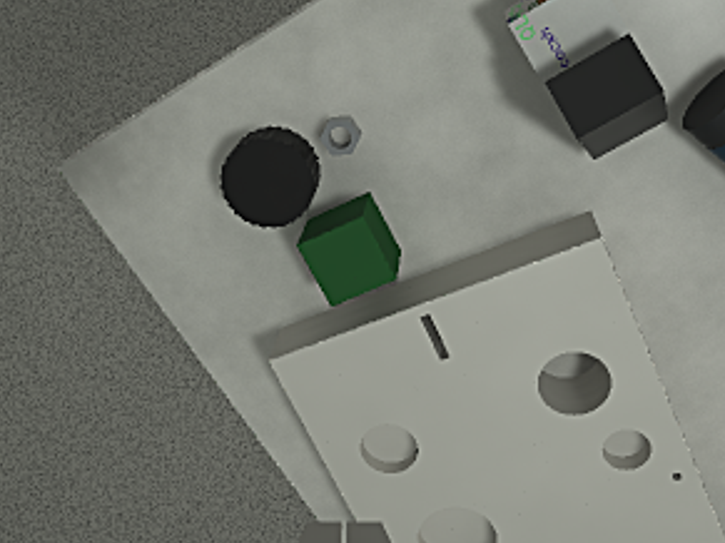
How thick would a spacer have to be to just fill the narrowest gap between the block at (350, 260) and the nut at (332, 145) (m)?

0.026 m

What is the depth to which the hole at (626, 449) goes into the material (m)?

0.013 m

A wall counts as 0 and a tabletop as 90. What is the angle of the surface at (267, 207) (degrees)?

90°

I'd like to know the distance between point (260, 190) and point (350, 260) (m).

0.062 m

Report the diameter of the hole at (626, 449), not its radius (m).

0.027 m

